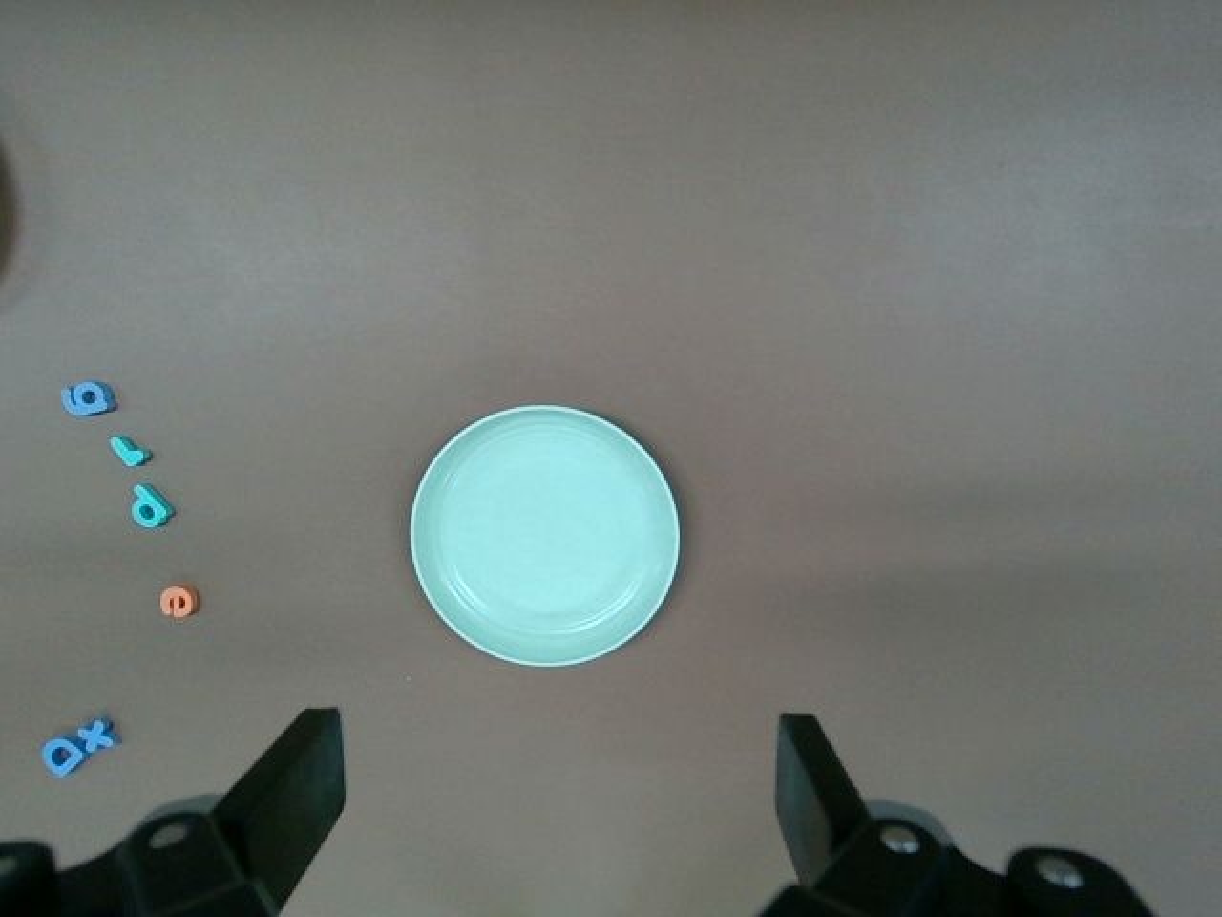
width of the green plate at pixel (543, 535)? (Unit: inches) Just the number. 7.9
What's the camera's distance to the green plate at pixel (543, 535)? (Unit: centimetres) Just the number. 56.4
